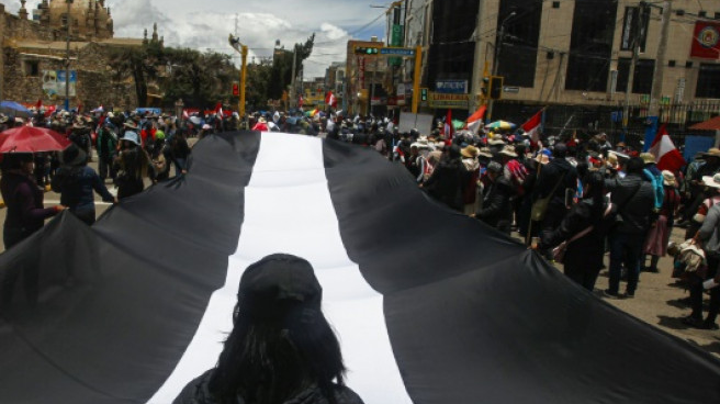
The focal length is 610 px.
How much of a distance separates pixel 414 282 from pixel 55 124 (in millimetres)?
14630

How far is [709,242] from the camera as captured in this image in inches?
282

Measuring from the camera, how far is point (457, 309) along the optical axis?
4.58 m

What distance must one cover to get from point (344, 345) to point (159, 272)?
1.72 m

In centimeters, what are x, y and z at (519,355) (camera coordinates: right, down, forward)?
(100, 96, 399)

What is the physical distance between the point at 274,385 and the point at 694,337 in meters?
6.80

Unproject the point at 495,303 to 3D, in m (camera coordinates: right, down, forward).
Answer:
(0.95, 0.72, 4.46)

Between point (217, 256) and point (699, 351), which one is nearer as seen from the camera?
point (699, 351)

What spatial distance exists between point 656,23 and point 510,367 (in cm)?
4427

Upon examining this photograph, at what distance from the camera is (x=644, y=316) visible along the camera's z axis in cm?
775

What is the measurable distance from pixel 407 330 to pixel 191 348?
1.57m

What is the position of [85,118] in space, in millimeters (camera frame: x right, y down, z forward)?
(-9680, -2959, 20801)

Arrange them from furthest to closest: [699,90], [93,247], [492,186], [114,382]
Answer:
[699,90]
[492,186]
[93,247]
[114,382]

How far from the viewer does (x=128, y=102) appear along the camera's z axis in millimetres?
57091

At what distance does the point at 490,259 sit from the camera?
16.8 ft

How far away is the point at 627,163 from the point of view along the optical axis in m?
8.10

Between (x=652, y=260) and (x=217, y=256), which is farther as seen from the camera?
(x=652, y=260)

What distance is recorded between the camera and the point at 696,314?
7653 mm

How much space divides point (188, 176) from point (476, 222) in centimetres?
427

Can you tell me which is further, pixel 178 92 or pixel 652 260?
pixel 178 92

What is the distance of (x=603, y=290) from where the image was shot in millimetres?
8895

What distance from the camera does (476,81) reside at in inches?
1661

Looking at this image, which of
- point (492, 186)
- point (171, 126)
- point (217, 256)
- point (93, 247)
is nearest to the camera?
point (93, 247)
